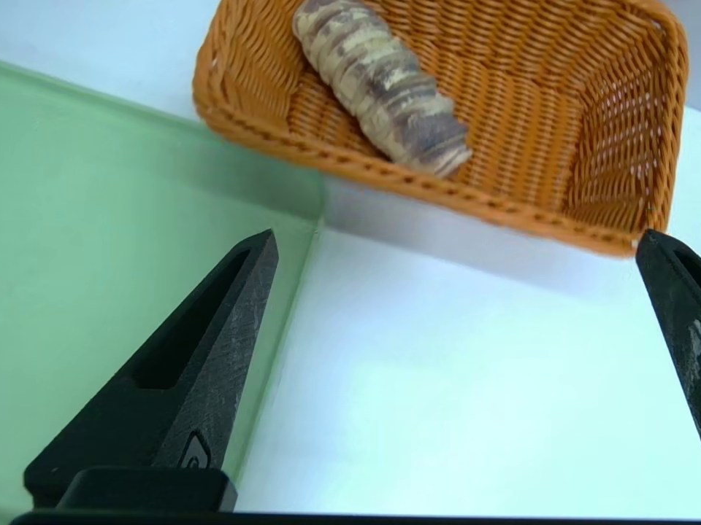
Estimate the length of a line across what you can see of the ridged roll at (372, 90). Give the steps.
True size ≈ 6.0 cm
Opposite edges: (346, 111), (416, 57)
Apparent size = sqrt((416 - 346)^2 + (111 - 57)^2) = 88 px
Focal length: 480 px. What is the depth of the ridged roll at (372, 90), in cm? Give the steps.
Distance from the camera = focal length * true size / apparent size = 480 * 6.0 / 88 = 32.7 cm
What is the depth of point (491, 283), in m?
0.36
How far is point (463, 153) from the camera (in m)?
0.31
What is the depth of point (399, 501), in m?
0.31
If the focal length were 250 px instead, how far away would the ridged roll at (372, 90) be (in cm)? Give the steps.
Distance from the camera = focal length * true size / apparent size = 250 * 6.0 / 88 = 17.0 cm
